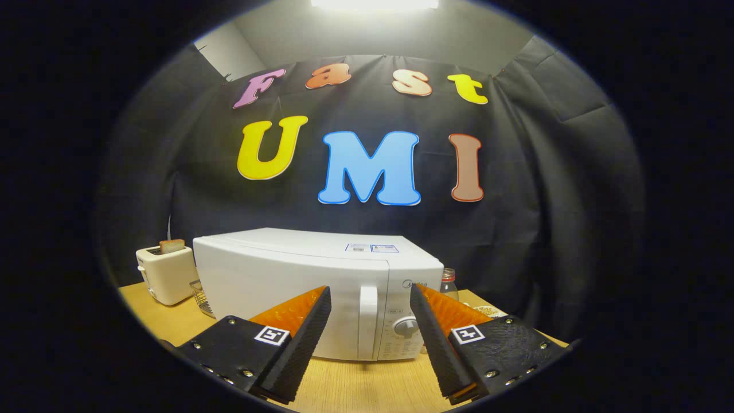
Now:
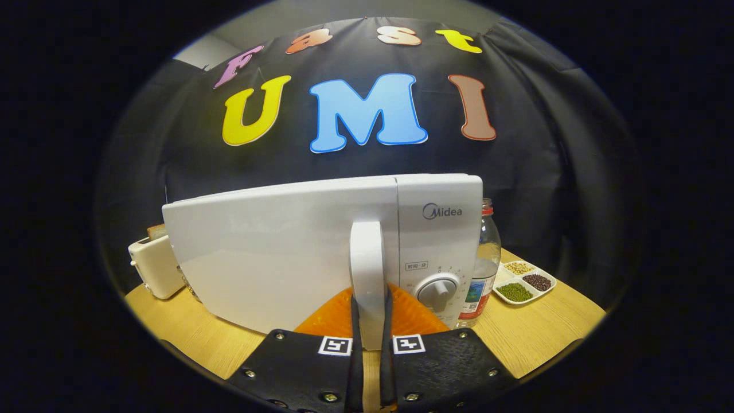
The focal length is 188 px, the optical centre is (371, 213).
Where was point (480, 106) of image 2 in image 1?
[473, 168]
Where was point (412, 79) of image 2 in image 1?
[415, 139]
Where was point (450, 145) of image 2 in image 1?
[440, 205]
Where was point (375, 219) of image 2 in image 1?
[373, 285]
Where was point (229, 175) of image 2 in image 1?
[238, 205]
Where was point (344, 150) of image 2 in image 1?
[347, 204]
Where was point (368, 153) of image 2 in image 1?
[368, 210]
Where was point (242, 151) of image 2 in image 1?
[255, 184]
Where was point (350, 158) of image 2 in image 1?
[351, 212]
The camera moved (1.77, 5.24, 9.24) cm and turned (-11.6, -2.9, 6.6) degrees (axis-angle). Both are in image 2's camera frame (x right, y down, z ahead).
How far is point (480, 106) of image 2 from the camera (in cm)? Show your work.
Match in image 1: (473, 168)
Lens distortion: too large to triangulate
Estimated depth ≈ 45.4 cm
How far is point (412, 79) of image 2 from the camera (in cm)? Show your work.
Match in image 1: (415, 139)
Lens distortion: too large to triangulate
Estimated depth ≈ 43.9 cm
